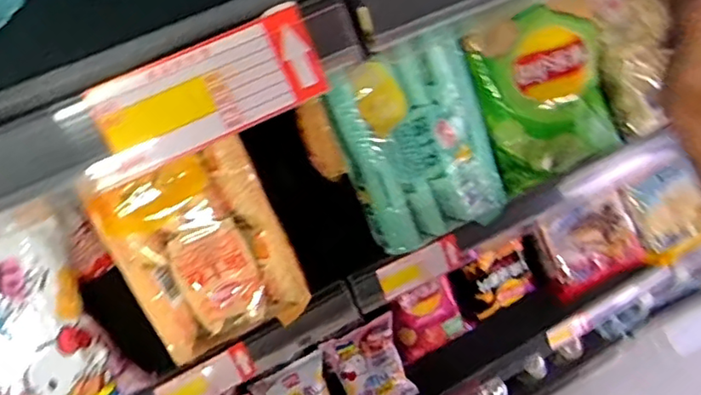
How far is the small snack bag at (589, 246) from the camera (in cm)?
117.9
